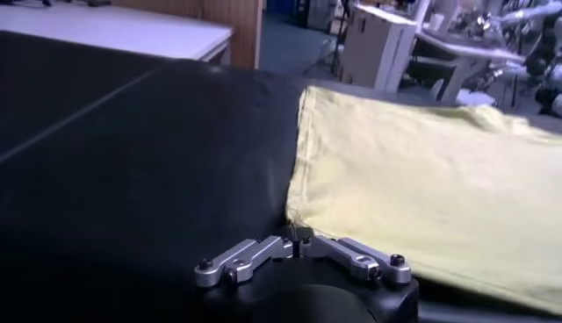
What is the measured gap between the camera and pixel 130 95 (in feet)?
1.655

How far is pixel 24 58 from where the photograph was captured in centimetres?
58.2

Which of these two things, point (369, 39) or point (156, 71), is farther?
point (369, 39)

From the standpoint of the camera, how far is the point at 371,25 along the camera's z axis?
1.369 metres

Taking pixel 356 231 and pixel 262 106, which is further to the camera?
pixel 262 106

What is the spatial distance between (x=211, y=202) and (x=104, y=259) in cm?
10.9

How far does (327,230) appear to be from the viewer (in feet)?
0.982

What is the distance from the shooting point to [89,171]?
32.1 centimetres

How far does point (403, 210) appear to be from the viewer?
1.119 feet

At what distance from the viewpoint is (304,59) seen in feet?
12.752

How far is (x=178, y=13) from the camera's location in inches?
54.07

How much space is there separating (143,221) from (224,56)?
1.076 metres

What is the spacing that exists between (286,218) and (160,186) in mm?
144

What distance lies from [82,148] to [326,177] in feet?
1.011

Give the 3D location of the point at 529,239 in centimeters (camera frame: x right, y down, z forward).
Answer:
(28.1, 8.6, 32.2)

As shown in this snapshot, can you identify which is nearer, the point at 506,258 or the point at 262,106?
the point at 506,258

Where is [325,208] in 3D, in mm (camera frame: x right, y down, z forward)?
(50, 52, 326)

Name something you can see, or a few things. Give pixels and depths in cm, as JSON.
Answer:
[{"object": "shirt", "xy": [421, 176], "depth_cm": 40.4}]
